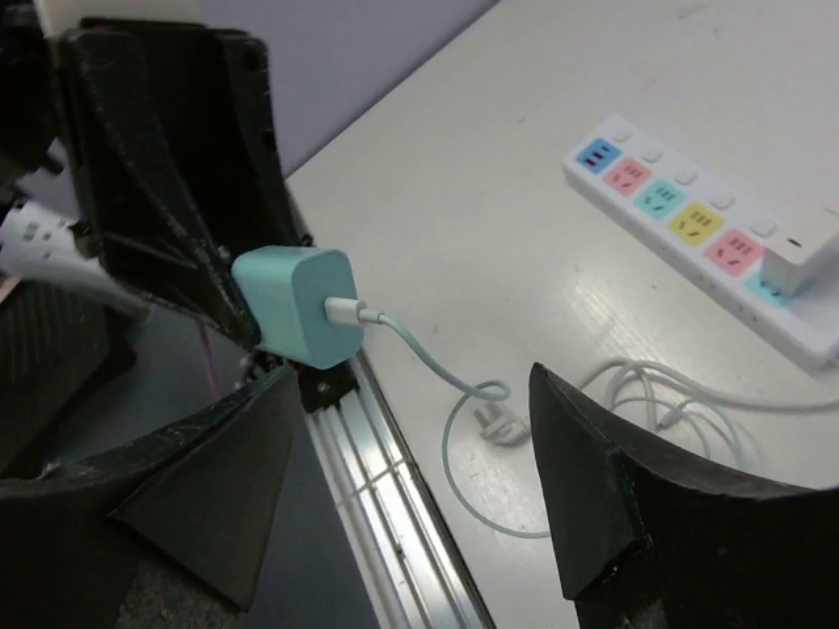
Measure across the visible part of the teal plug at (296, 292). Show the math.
Actual size ~ 4.6 cm
Opposite edges: (286, 246), (312, 365)
Size in pixels = sqrt((312 - 286)**2 + (365 - 246)**2) = 122 px
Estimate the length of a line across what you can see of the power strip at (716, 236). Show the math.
Actual size ~ 8.4 cm
Opposite edges: (686, 276), (749, 196)
Size in pixels = sqrt((749 - 686)**2 + (276 - 196)**2) = 102 px
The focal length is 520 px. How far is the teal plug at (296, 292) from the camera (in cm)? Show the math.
Depth = focal length * actual size / size in pixels = 520 * 4.6 / 122 = 19.6 cm
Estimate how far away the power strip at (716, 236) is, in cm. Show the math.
Depth = focal length * actual size / size in pixels = 520 * 8.4 / 102 = 42.8 cm
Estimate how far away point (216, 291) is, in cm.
20.0
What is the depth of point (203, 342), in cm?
71.5
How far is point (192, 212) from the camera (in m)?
0.200
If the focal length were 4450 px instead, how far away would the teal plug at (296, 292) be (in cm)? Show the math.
Depth = focal length * actual size / size in pixels = 4450 * 4.6 / 122 = 167.8 cm
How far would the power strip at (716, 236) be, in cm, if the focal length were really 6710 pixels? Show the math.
Depth = focal length * actual size / size in pixels = 6710 * 8.4 / 102 = 552.6 cm
